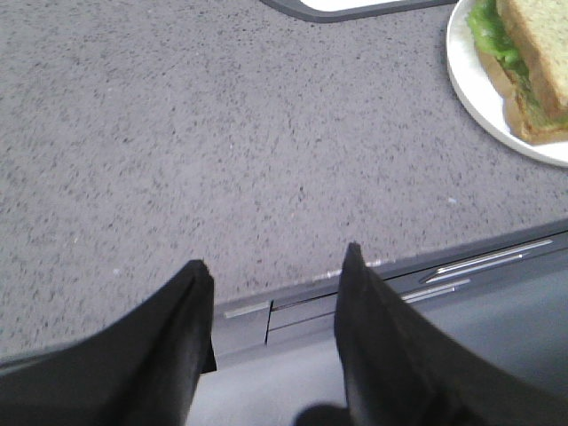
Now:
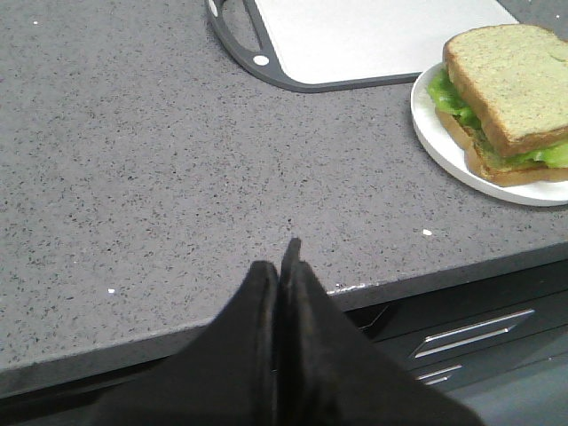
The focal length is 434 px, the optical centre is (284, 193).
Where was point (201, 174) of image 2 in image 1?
[203, 134]
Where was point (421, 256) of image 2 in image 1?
[443, 228]
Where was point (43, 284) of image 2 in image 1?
[46, 265]
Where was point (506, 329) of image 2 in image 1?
[520, 255]
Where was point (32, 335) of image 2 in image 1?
[40, 322]
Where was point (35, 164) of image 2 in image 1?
[21, 126]
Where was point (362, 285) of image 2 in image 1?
[378, 261]
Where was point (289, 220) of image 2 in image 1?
[301, 189]
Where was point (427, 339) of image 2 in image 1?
[440, 270]
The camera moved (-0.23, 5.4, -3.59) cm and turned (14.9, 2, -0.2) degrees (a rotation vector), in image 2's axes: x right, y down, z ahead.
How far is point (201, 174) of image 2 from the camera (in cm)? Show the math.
In image 1: (203, 134)
Lens distortion: small
Without the rotation = (203, 134) rotated by (-14.9, -2, 0.2) degrees = (187, 247)
Parallax in y = 247 - 174 = 73 px
Pixels from centre = 247 - 193 = 54 px
Depth = (focal length * move down - pixels from centre * move ahead) / parallax = (434 * 5.4 - 54 * (-3.59)) / 73 = (2343.6 - (-193.86)) / 73 = 2537.46 / 73 = 34.8 cm
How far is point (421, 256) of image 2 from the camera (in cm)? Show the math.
In image 1: (443, 228)
Lens distortion: small
Without the rotation = (443, 228) rotated by (-14.9, -2, 0.2) degrees = (434, 346)
Parallax in y = 346 - 256 = 90 px
Pixels from centre = 346 - 193 = 153 px
Depth = (focal length * move down - pixels from centre * move ahead) / parallax = (434 * 5.4 - 153 * (-3.59)) / 90 = (2343.6 - (-549.27)) / 90 = 2892.87 / 90 = 32.1 cm
